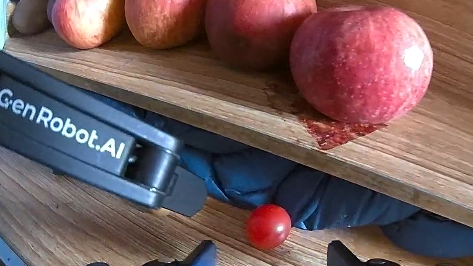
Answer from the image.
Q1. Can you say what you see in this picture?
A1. A small round red fruit lies on a wood-grain surface near some dark gripper parts, with larger reddish fruits on a raised wooden board behind it.

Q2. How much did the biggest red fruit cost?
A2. I can't tell its price from the photo.

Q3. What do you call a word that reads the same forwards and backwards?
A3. A palindrome

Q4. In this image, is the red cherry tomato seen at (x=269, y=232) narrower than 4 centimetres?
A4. yes

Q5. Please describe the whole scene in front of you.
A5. A row of reddish fruits sits on a raised wood-grain surface at the top of the view, with a dark blue puffy fabric below its edge. In front of the fabric, a small shiny red fruit rests on a lower wood-grain surface. A black device with white lettering reaches in from the left, and dark gripper tips show at the bottom.

